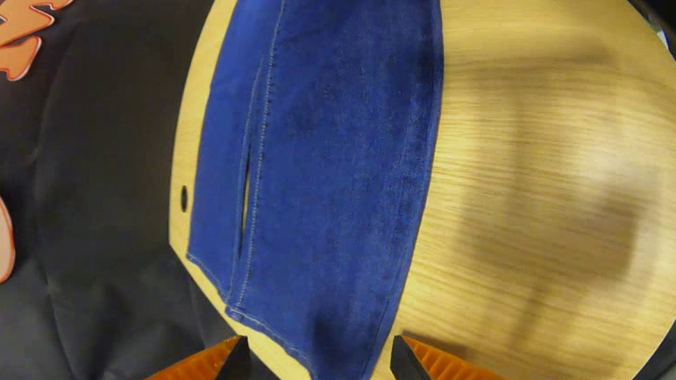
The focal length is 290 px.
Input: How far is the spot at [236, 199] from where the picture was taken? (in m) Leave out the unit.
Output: 0.284
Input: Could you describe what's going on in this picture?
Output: A piece of blue denim clothing lies on a light wooden surface, with the orange and black tips of a gripper reaching in from the bottom edge. Off to the left is a dark, wrinkled covering with some orange shapes near the edge of the view.
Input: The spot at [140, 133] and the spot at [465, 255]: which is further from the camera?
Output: spot at [140, 133]
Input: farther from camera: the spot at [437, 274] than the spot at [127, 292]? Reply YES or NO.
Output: NO
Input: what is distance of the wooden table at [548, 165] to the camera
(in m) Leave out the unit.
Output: 0.099
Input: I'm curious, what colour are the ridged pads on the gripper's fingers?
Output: The ridged pads are orange.
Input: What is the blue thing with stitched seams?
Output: A piece of denim clothing
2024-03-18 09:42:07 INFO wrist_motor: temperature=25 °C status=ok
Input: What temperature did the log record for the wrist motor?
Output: The log recorded a wrist motor temperature of 25 °C.
